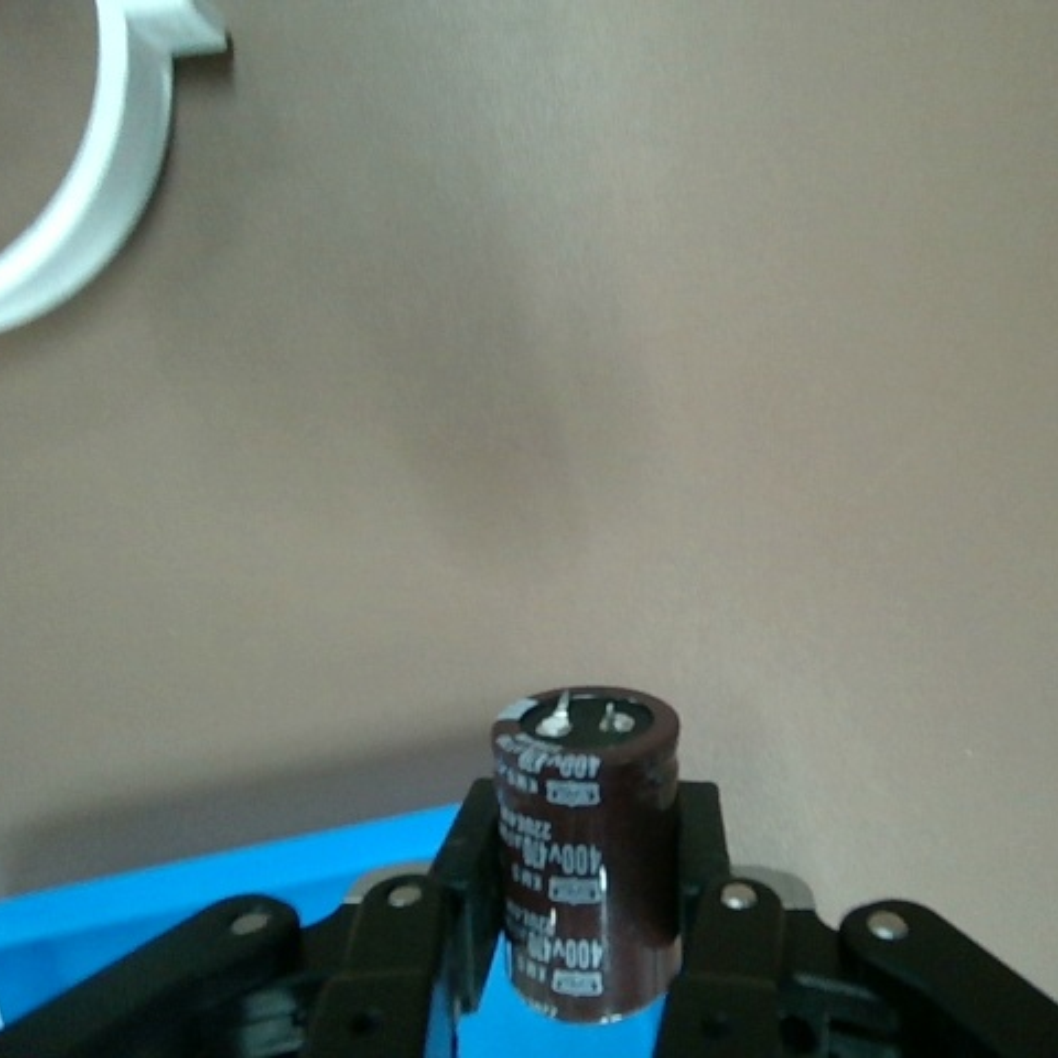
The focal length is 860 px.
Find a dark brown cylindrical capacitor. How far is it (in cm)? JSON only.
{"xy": [583, 851], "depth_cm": 12.7}
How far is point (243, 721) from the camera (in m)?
0.283
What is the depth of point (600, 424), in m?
0.280
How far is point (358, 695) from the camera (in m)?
0.284
